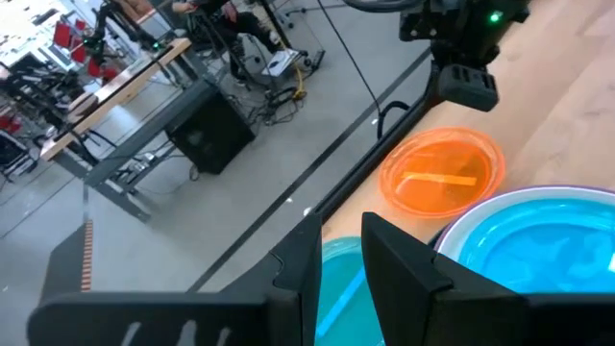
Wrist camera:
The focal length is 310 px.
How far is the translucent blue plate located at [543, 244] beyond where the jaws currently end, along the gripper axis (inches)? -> 6 inches
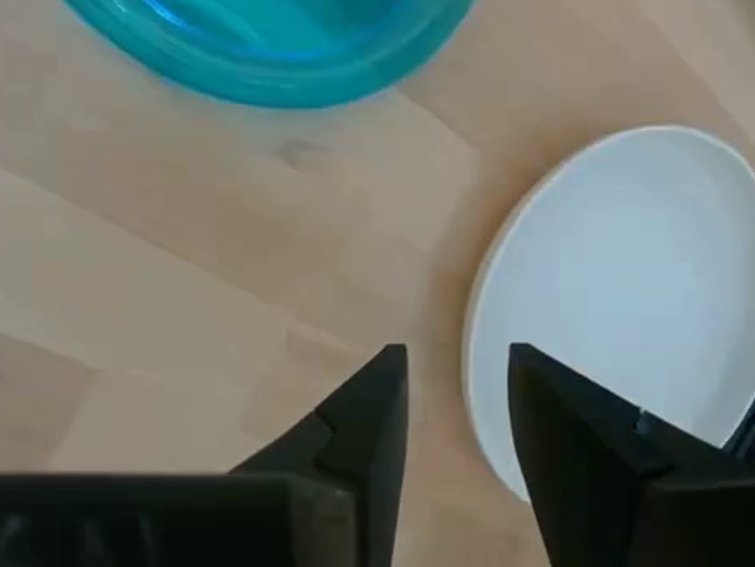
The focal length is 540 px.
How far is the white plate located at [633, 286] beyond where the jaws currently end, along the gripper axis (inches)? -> 6 inches
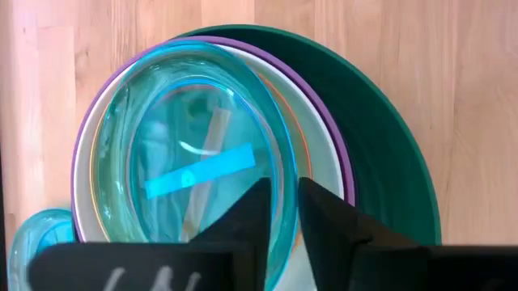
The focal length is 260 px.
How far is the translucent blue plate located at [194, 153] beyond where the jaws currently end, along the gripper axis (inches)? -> 3 inches
